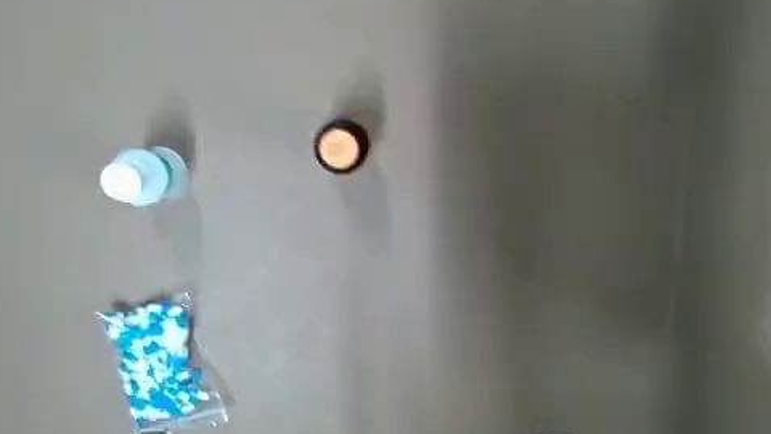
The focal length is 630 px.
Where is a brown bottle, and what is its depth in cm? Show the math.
Location: (341, 145)
Edge pixels: (322, 126), (360, 164)
Apparent size = √((360 − 322)² + (164 − 126)²) = 54 px
True size ≈ 4.2 cm
Distance from the camera = focal length × true size / apparent size = 630 × 4.2 / 54 = 49.0 cm
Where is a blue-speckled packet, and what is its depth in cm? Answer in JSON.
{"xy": [156, 359], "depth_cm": 59.5}
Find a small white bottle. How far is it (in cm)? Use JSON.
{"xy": [143, 176], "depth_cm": 49.1}
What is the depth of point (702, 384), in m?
0.622
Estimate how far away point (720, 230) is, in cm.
59.4
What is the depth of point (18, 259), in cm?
58.3
